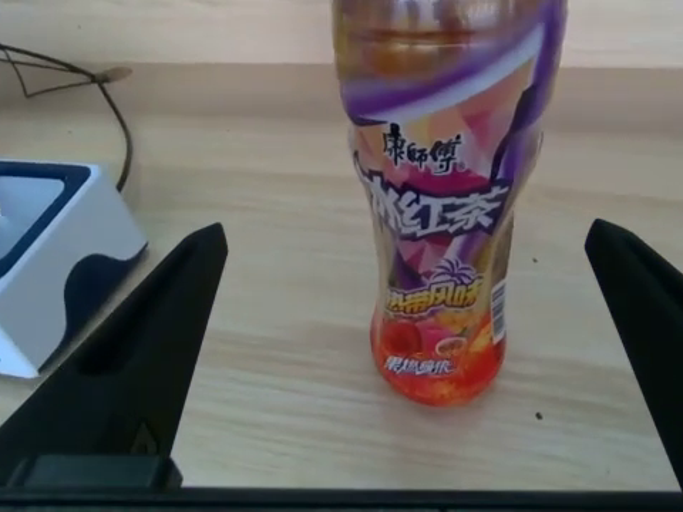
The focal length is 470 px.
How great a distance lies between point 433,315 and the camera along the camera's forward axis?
0.570ft

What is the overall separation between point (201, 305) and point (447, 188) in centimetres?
6.9

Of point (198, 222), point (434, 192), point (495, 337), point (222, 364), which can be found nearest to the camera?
point (434, 192)

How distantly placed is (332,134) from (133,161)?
0.602 feet

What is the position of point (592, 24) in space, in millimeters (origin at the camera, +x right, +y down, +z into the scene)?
(237, -219, 424)

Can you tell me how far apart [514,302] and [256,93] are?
0.368 metres

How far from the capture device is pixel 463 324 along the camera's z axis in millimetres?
178

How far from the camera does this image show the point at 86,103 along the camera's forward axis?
1.805ft

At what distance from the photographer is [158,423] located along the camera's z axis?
8.7 centimetres

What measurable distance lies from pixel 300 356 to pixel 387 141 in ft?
0.556

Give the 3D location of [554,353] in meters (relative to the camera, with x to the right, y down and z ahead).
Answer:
(0.113, 0.052, 0.240)

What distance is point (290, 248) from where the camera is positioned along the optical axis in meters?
0.325

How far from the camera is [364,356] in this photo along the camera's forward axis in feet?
0.841

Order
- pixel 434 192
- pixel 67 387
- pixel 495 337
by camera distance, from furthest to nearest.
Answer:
pixel 495 337, pixel 434 192, pixel 67 387

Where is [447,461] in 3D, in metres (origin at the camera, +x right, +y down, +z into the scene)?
(0.049, 0.095, 0.212)

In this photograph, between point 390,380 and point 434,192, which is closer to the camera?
point 434,192

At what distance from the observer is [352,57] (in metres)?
0.113

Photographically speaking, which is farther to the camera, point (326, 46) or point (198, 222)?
point (326, 46)

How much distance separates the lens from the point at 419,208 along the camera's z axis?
0.439 feet

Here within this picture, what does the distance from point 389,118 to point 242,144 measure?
343 millimetres

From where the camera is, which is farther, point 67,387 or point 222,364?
point 222,364

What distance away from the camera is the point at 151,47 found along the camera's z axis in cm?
60.6

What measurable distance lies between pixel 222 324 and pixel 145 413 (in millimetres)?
208
